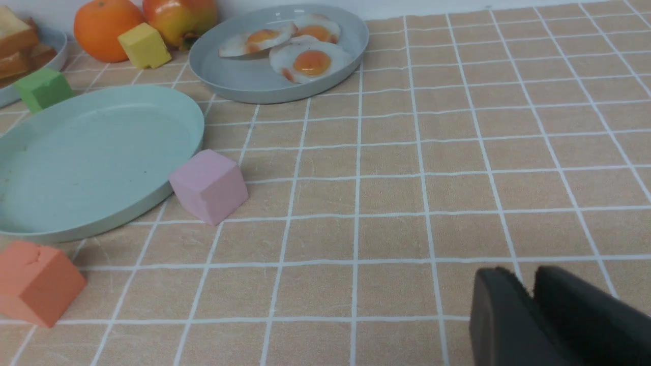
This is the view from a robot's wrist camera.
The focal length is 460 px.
Q: What distance is the eggs at 311,62 from the camera at?
A: 45.6 centimetres
Q: What is the Euclidean distance between the point at 41,75 and the eggs at 311,62?
A: 26.1 centimetres
Q: Please tell me the depth of the point at 360,30 as seen from the camera.
A: 49.0 centimetres
Q: Of the point at 295,167 and the point at 41,75, which sits deeper in the scene?
A: The point at 41,75
